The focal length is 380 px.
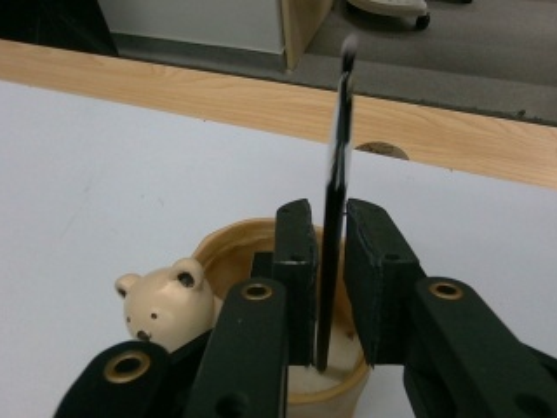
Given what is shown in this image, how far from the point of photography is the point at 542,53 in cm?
141.7

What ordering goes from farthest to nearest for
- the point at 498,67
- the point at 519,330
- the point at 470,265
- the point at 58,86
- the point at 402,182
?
the point at 498,67
the point at 58,86
the point at 402,182
the point at 470,265
the point at 519,330

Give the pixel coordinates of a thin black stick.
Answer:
(340, 147)

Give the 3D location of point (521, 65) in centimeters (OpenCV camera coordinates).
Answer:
(92.0, -54.4, 138.1)

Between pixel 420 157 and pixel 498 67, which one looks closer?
pixel 420 157

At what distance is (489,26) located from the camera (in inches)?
61.76

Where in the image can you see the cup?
(227, 244)

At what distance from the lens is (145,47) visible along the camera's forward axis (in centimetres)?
158.2

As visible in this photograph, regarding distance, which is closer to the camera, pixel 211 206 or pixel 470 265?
pixel 470 265

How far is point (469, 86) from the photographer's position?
4.345 ft

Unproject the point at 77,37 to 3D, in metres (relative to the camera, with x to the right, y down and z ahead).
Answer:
(-0.708, -0.606, 1.358)

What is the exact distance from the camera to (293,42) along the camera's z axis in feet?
4.62

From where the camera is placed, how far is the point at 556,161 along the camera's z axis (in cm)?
28.6

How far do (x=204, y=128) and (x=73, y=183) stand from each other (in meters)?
0.11

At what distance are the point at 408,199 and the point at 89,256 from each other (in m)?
0.21

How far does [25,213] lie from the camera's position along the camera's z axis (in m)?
0.28

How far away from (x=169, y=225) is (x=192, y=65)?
4.621 feet

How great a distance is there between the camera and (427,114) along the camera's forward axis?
33.6 centimetres

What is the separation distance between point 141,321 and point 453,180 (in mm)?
234
